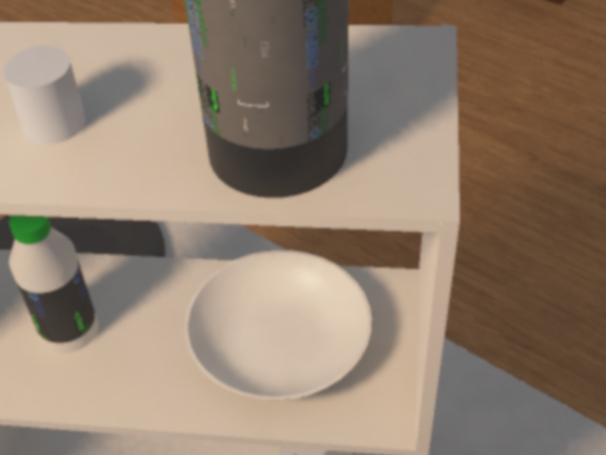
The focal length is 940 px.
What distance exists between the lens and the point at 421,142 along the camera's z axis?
0.593 meters

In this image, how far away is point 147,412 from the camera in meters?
0.771

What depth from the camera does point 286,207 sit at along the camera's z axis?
55.9 centimetres

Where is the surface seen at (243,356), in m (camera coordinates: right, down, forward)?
(-0.051, 0.111, 0.801)

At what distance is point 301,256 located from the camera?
84.2cm

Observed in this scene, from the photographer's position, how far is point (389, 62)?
649mm

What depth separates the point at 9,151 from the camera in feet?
1.978

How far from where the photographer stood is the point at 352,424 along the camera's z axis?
75.8 centimetres

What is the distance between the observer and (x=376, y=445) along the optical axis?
744 millimetres

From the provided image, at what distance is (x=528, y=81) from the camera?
8.500 feet

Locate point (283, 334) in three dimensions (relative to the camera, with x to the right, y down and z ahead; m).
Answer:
(-0.017, 0.093, 0.816)
